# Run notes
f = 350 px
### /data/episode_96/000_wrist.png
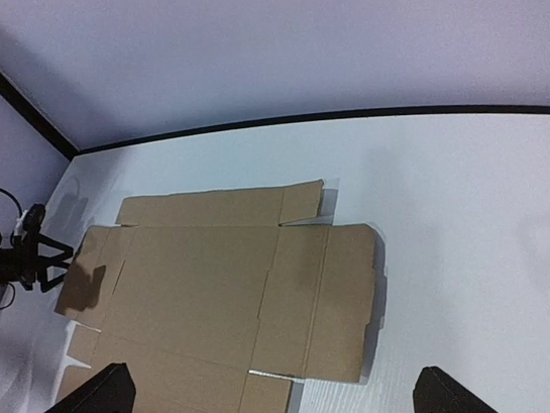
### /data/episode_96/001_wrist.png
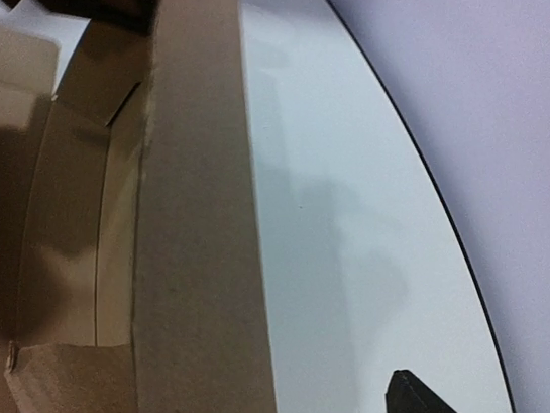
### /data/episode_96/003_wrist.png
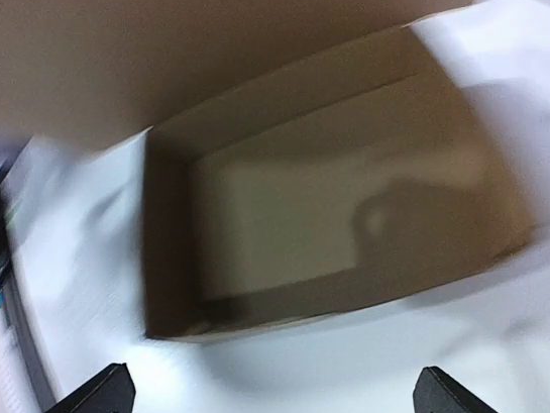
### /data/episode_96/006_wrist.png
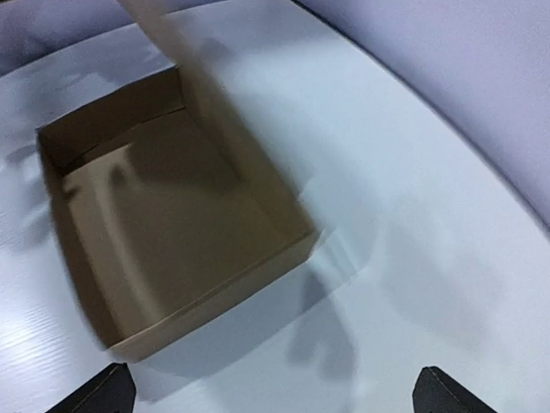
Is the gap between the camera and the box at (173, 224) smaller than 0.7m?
Yes
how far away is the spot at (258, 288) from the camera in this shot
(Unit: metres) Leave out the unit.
0.286
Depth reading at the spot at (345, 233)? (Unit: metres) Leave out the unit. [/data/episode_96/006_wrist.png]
0.330
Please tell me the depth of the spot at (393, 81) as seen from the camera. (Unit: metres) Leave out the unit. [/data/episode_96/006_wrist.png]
0.486
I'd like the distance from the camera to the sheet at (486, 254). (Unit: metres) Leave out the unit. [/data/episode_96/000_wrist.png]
0.316
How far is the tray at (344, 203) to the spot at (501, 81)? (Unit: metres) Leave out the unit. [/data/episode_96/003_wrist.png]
0.174
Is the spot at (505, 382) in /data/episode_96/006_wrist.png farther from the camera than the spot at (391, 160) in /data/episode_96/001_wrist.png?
No
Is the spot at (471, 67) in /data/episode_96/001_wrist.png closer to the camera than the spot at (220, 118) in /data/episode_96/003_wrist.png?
No
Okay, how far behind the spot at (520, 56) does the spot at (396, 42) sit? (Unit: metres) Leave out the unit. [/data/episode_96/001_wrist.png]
0.177
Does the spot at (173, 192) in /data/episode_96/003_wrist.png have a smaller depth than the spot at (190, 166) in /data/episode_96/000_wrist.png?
Yes
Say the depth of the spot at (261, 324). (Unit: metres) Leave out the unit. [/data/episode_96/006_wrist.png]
0.277
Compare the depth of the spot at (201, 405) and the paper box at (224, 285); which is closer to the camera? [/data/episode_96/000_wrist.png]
spot at (201, 405)
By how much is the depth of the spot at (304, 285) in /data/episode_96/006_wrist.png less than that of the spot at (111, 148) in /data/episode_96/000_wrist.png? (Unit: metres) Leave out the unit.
0.487
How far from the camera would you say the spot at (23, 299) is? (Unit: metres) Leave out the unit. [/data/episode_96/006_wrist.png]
0.267
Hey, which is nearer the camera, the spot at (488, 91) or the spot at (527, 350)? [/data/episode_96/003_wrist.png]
spot at (527, 350)
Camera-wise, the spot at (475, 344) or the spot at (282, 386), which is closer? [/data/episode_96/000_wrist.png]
spot at (475, 344)
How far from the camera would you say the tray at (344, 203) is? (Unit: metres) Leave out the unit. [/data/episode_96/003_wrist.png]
0.252
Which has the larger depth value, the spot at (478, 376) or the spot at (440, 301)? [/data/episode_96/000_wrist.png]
spot at (440, 301)
